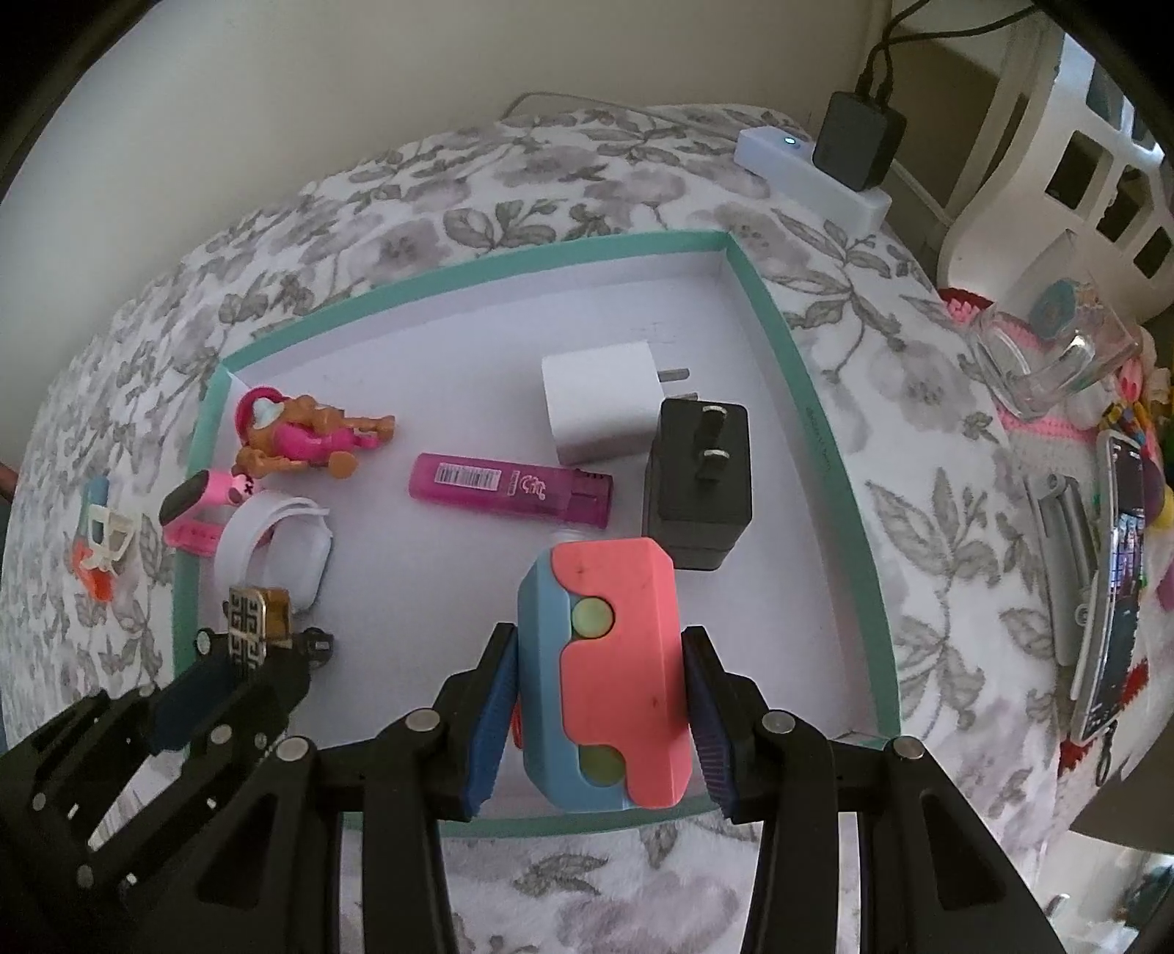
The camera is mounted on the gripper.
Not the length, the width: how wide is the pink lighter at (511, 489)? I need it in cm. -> That'd be about 2.0 cm.
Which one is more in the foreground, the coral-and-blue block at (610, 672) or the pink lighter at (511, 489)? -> The coral-and-blue block.
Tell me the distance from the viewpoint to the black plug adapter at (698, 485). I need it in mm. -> It's 118 mm away.
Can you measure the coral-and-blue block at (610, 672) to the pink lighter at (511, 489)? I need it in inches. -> Straight line: 3.3 in.
